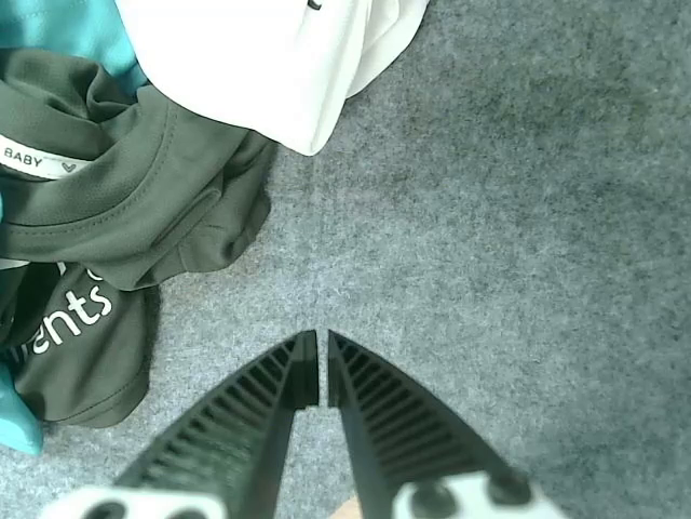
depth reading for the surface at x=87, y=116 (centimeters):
20.1
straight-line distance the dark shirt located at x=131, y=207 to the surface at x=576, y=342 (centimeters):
21.1
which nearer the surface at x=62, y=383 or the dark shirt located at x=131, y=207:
dark shirt located at x=131, y=207
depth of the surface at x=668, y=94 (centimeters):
21.1
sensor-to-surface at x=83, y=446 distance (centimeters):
27.1
